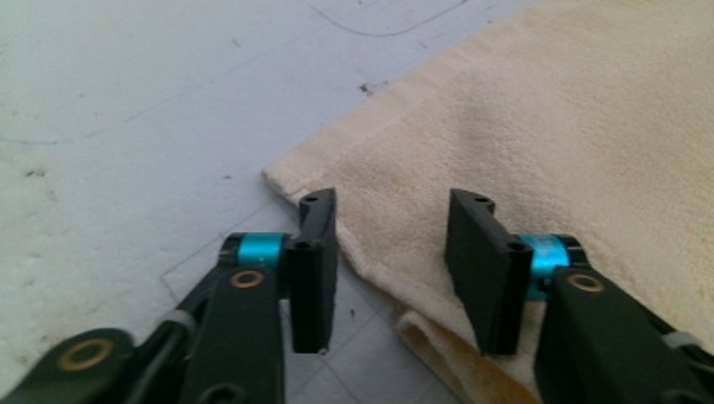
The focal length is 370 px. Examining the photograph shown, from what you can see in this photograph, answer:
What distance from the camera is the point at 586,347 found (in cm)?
5.4

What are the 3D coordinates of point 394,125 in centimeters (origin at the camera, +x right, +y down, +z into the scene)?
(1.3, -2.7, 12.8)

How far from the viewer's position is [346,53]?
0.157m

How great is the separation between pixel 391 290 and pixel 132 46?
0.451 ft

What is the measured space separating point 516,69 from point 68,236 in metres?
0.175

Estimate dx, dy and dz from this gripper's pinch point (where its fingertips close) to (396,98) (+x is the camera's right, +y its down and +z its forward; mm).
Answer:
(6, -49, 32)

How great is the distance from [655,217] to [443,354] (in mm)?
87

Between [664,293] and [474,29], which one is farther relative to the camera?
[474,29]

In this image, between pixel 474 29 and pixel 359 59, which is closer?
pixel 359 59

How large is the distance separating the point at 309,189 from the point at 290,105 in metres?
0.049

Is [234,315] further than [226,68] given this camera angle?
No

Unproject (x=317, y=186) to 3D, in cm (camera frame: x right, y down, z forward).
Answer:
(-1.1, -0.5, 10.4)

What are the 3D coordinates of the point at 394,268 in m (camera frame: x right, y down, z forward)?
(0.010, 0.017, 0.094)

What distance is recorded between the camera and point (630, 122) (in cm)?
14.7

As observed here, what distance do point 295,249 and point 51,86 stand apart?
0.407 feet

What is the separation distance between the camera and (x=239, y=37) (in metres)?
0.153

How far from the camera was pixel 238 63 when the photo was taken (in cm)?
14.6

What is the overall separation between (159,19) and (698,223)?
0.214m

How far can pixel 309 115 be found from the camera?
13.7 cm

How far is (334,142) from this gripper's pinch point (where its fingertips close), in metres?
0.038

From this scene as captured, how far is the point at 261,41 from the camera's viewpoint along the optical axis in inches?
6.05

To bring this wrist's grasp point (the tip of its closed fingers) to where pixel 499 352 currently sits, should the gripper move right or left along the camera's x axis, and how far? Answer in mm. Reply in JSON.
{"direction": "right", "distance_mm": 19}

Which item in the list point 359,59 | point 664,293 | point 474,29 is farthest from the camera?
point 474,29

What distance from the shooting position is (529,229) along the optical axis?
10.0 centimetres

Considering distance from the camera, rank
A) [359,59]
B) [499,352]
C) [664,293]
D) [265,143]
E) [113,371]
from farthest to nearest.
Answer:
1. [359,59]
2. [265,143]
3. [664,293]
4. [499,352]
5. [113,371]

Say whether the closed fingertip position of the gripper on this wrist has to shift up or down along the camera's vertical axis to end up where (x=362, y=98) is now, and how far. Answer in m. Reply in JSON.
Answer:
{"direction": "up", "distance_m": 0.049}

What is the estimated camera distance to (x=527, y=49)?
0.170 m
